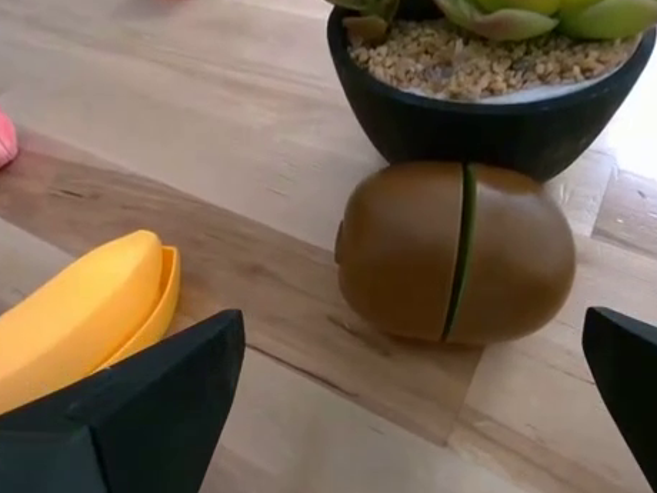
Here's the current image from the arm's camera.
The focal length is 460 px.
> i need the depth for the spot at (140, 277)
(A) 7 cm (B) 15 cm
B
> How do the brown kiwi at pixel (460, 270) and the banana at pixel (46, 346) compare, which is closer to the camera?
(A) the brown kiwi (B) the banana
A
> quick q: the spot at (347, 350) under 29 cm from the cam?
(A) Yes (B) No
A
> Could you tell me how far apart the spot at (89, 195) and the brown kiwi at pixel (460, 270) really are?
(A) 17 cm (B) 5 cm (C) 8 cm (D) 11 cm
A
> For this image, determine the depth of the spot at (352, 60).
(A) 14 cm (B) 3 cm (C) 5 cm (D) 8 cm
A
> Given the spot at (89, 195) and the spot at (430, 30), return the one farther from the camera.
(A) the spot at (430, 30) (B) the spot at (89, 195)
B
